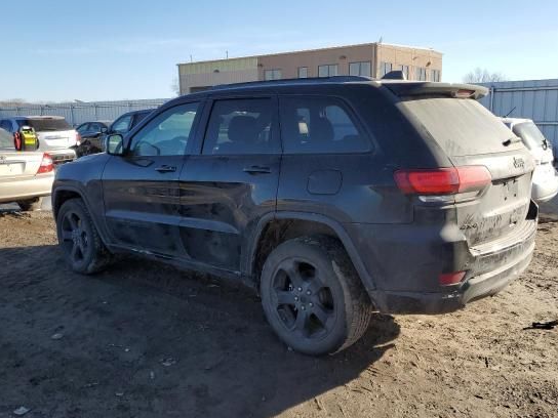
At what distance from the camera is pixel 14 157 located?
27.3 feet

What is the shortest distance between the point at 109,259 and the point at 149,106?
2729 centimetres

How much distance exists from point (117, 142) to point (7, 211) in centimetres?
586

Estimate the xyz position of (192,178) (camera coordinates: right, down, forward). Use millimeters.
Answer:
(-715, -251, 4186)

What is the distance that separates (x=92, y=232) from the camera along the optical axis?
5.40 metres

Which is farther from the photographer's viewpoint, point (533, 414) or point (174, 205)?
point (174, 205)

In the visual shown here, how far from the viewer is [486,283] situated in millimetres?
3189

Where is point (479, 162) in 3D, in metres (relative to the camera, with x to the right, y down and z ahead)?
(1.27, -0.29, 3.14)

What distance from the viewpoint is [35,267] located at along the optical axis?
5.88m

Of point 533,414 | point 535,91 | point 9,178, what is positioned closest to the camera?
point 533,414

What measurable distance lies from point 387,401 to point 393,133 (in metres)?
1.65

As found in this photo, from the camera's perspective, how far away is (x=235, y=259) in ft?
13.0

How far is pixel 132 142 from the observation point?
492 cm

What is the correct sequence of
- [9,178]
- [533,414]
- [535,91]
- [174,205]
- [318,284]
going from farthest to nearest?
[535,91] > [9,178] > [174,205] > [318,284] > [533,414]

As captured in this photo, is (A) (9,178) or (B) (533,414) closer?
(B) (533,414)

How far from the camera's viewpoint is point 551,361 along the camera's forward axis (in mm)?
3462

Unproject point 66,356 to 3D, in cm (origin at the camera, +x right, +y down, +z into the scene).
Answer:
(-157, 108, 377)

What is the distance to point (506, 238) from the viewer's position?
341 centimetres

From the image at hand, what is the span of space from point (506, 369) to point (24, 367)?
335 cm

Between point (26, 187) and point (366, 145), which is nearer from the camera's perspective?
point (366, 145)

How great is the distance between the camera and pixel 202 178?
4.09 meters

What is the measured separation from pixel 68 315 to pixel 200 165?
1.82 m

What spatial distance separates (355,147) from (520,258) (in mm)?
1449
